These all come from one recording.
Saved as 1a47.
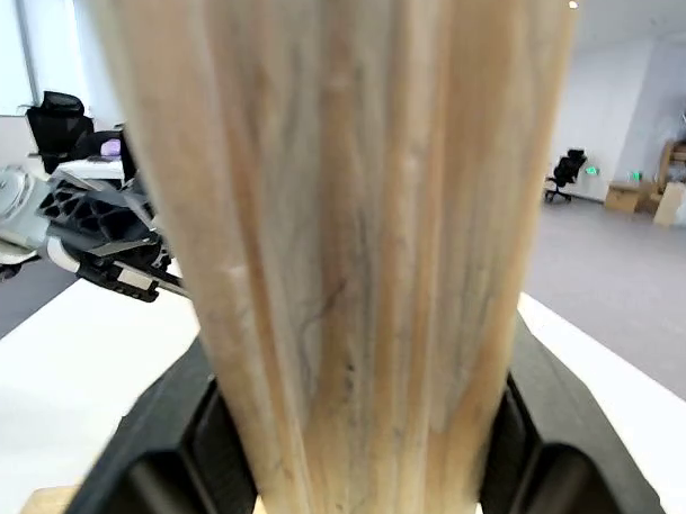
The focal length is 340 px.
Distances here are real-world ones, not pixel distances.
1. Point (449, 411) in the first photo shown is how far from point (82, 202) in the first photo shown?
~10.6 inches
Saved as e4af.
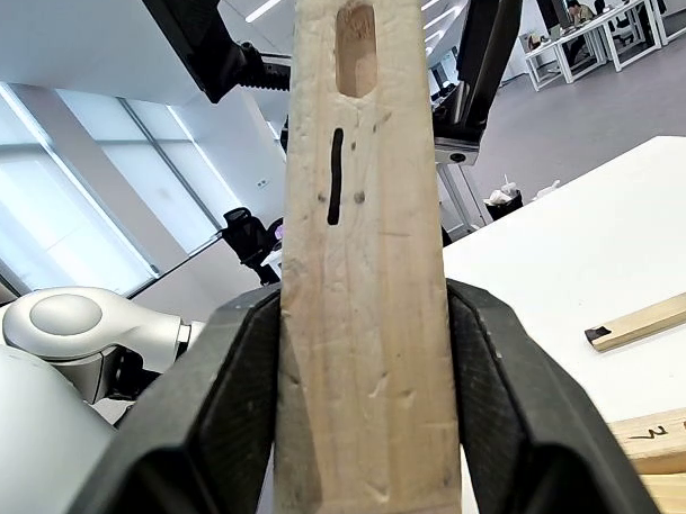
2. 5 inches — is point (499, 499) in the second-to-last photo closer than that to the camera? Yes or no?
yes
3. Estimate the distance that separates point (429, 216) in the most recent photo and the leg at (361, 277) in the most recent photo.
~0.8 inches
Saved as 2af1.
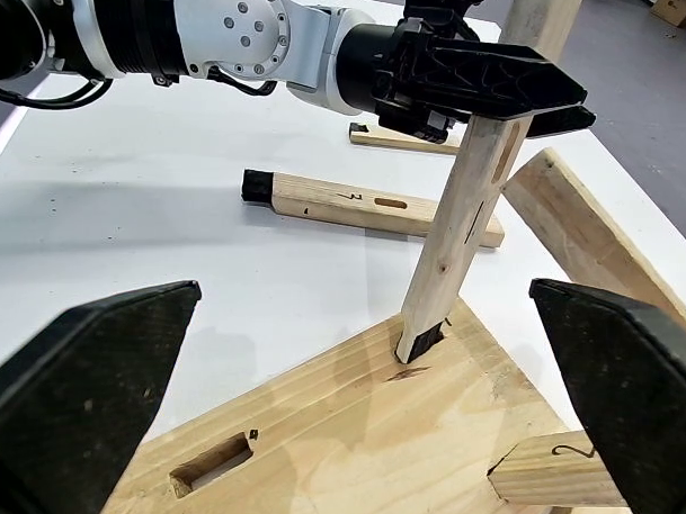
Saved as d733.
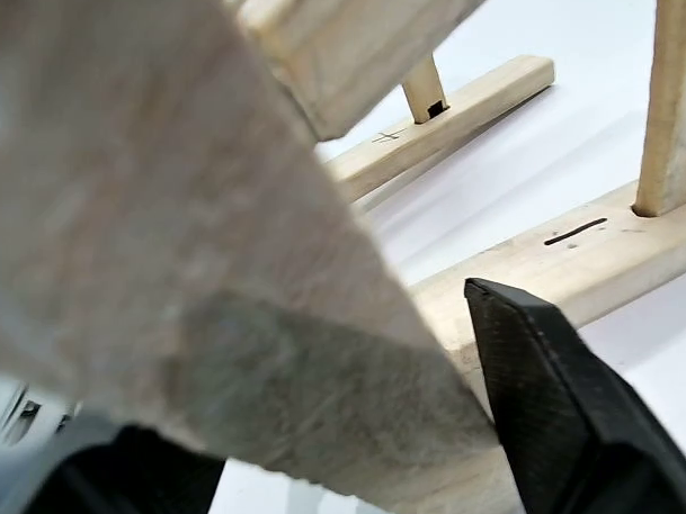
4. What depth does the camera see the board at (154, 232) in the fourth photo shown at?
~1.9 inches
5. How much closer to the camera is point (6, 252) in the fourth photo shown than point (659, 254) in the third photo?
13.1 inches
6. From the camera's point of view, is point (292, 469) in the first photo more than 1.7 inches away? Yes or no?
yes
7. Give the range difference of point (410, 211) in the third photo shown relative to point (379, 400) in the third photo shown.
~3.9 inches
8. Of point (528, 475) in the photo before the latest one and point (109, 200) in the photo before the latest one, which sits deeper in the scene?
point (109, 200) in the photo before the latest one
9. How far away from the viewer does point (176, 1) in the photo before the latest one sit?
~8.2 inches
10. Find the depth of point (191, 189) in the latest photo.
~1.9 inches
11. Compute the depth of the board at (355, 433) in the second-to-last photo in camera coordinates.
~7.9 inches
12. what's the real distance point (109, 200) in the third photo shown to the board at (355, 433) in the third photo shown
~10.8 inches
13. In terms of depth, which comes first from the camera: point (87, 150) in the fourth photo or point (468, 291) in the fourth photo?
point (87, 150) in the fourth photo
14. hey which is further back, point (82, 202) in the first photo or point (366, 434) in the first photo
point (82, 202) in the first photo
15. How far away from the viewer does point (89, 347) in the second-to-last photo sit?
~2.4 inches
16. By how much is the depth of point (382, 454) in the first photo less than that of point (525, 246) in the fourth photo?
1.9 inches
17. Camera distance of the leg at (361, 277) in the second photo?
~3.0 inches
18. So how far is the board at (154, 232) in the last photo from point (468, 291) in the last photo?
~2.6 inches
